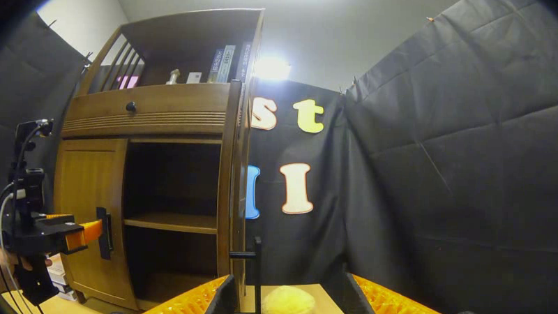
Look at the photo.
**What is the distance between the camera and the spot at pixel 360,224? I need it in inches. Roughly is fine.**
40 in

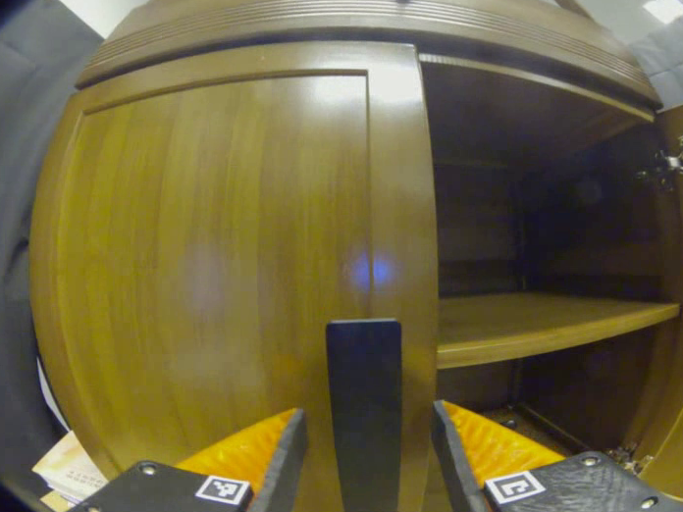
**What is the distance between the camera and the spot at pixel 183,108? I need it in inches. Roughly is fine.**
3 in

